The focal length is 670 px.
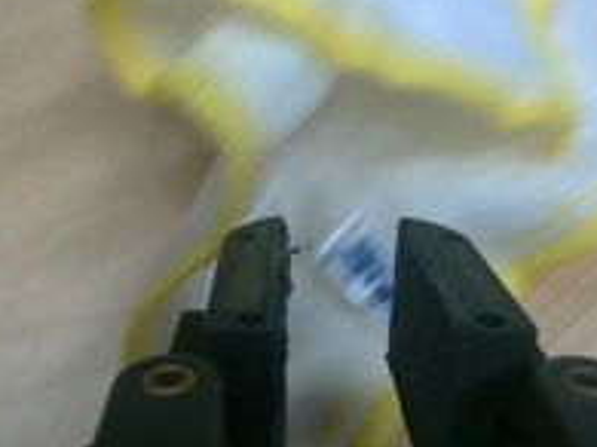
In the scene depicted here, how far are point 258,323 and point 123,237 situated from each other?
3.20 inches

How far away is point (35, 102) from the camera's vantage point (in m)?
0.167

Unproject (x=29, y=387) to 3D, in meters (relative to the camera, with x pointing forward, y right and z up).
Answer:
(0.134, -0.056, -0.034)

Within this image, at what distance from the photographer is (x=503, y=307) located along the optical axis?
0.258 feet

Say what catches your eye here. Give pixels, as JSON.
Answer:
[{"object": "small blue-printed label", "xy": [350, 267]}]

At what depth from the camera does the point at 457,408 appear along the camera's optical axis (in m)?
0.076

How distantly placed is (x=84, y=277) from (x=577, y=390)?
10.8 centimetres

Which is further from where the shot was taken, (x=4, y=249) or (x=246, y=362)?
(x=4, y=249)

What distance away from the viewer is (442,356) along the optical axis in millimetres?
78

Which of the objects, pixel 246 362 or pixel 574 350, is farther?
pixel 574 350

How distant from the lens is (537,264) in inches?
5.58

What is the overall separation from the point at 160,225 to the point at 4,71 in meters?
0.063

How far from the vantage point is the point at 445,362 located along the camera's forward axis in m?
0.078

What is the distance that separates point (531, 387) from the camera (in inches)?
2.88

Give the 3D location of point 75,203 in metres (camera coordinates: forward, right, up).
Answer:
(0.154, -0.052, 0.005)

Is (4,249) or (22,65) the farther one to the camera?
(22,65)

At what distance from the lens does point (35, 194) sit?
155mm

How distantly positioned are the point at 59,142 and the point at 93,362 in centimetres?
5.7
